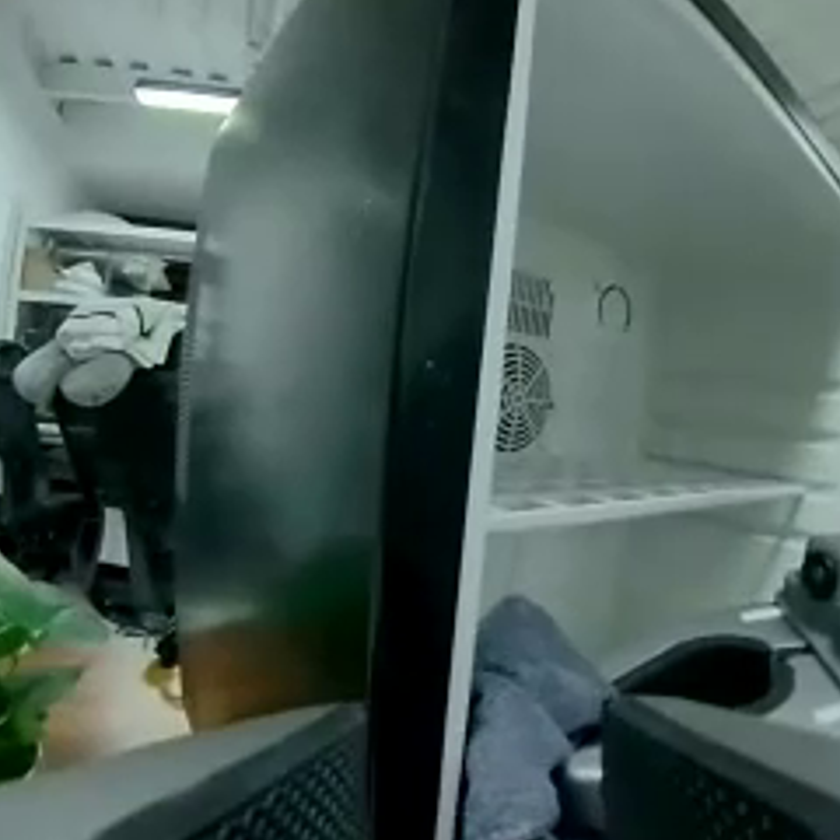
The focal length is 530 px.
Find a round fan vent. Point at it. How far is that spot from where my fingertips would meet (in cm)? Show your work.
Where the fingertips would meet: pixel (514, 680), depth ≈ 11.0 cm
Round fan vent: pixel (530, 397), depth ≈ 40.3 cm
Forward = object depth − fingertip depth = 40.3 − 11.0 = 29.3 cm
Right of the fingertips ≈ 3.2 cm
Down from the fingertips ≈ -8.4 cm
Distance = √(forward² + right² + down²) = √(29.3² + 3.2² + (-8.4)²) = 30.6 cm
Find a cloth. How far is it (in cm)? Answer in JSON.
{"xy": [519, 736], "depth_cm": 13.5}
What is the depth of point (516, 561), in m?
0.435
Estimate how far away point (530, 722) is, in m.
0.139
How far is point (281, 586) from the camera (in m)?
0.151
